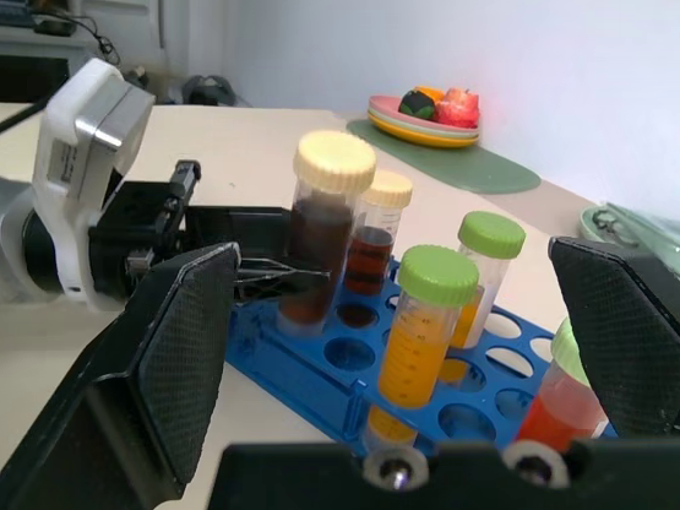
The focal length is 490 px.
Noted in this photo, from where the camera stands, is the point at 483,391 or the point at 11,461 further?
the point at 483,391

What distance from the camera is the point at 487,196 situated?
2.125 ft

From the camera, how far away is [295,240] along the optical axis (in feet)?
0.753

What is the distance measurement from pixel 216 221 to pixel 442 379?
144mm

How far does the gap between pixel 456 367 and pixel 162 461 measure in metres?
0.218

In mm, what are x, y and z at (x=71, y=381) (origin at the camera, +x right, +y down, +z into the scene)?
(-33, 16, 61)

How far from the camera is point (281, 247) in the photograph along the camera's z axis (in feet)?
0.795

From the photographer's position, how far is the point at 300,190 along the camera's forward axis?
22.0 cm

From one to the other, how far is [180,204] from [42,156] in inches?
2.82

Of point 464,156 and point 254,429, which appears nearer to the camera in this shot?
point 254,429

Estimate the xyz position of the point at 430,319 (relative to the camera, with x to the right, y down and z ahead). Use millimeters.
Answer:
(38, 27, 203)

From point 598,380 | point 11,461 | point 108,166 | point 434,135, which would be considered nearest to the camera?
point 11,461

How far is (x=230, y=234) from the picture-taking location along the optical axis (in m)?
0.240

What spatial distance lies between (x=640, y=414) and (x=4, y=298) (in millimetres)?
258

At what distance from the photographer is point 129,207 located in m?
0.225

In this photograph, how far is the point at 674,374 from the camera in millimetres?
65

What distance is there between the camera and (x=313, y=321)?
25.5 centimetres

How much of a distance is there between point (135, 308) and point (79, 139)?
0.399 ft

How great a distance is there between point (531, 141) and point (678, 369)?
0.783 meters

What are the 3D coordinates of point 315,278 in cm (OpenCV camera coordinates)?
(-1.1, 1.1, 23.1)

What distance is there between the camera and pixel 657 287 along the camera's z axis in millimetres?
71

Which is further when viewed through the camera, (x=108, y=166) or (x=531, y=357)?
(x=531, y=357)

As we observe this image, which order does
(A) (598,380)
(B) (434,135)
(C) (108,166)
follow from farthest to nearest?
(B) (434,135), (C) (108,166), (A) (598,380)
